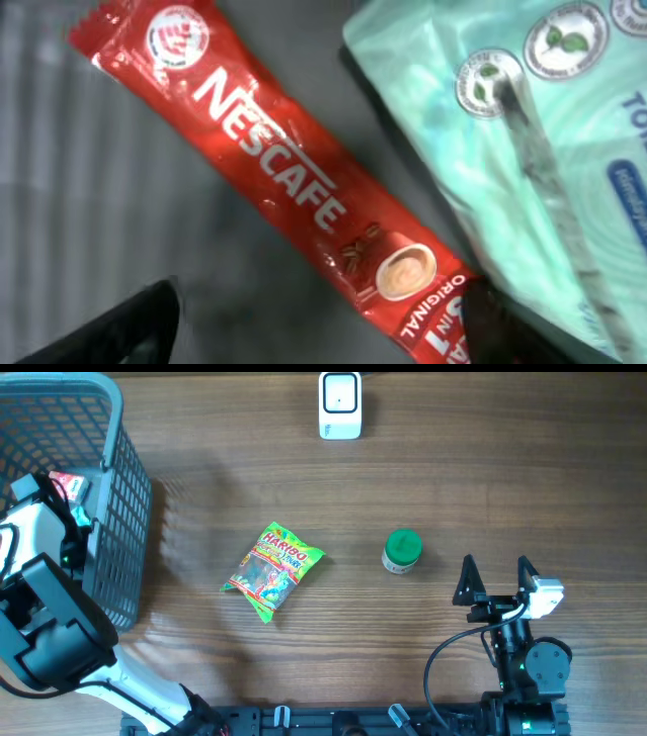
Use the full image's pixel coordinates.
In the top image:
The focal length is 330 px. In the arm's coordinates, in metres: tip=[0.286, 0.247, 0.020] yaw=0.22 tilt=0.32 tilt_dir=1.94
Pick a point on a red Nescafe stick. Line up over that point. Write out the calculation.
Red Nescafe stick: at (293, 192)
Where the gripper would land: (322, 290)
Error right in the picture ≈ -0.009 m
Error up in the picture ≈ 0.031 m
Picture right, in the arm's axes = (cos(yaw), sin(yaw)) = (cos(0.22), sin(0.22)) = (0.976, 0.218)
Picture up, in the arm's axes = (-sin(yaw), cos(yaw)) = (-0.218, 0.976)
Move = error right × picture right + error up × picture up = -0.009 × (0.976, 0.218) + 0.031 × (-0.218, 0.976) = (-0.016, 0.028) m
New position = tip + move = (0.286, 0.247) + (-0.016, 0.028) = (0.270, 0.275) m
Length of the move = √((-0.016)² + 0.028²) = 0.032 m
Lined up before moving (within 0.02 m)? 0.032 ≥ 0.02, so no
